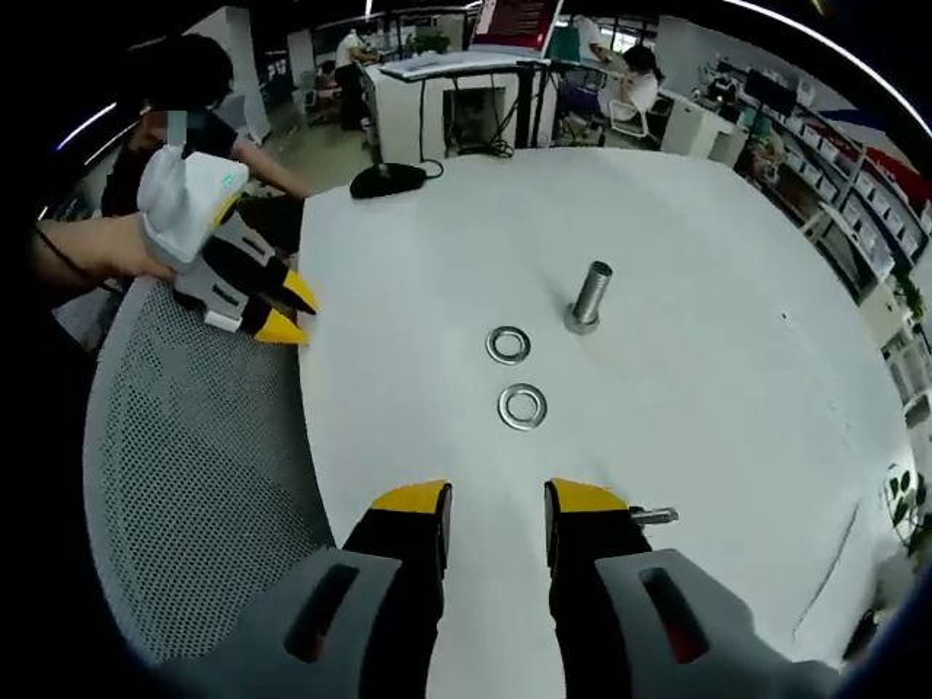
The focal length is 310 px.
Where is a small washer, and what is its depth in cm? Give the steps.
Position in the image: (506, 331)
Endpoints: (487, 345), (530, 345)
Apparent span = 530 - 487 = 43 px
Physical span ≈ 3.6 cm
Depth = focal length × physical span / apparent span = 310 × 3.6 / 43 = 26.0 cm
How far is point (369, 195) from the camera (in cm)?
37.4
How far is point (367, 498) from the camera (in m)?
0.183
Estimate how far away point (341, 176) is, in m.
2.057
